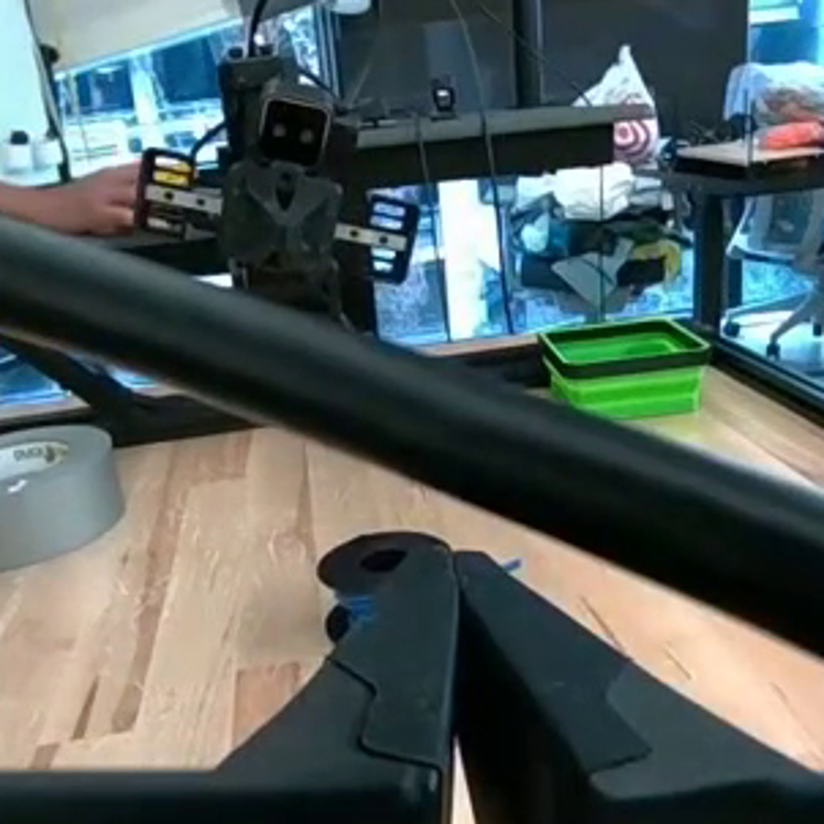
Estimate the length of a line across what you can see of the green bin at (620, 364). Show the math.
Actual span ≈ 11.4 cm
Edge pixels: (553, 377), (708, 362)
Span in the image = sqrt((708 - 553)^2 + (377 - 362)^2) = 156 px
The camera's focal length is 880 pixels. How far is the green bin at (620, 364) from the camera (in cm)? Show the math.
Depth = focal length * actual span / span in the image = 880 * 11.4 / 156 = 64.3 cm
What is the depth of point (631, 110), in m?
1.020
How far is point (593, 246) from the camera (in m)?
2.979
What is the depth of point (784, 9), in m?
3.365
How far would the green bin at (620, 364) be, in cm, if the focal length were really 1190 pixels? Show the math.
Depth = focal length * actual span / span in the image = 1190 * 11.4 / 156 = 87.0 cm
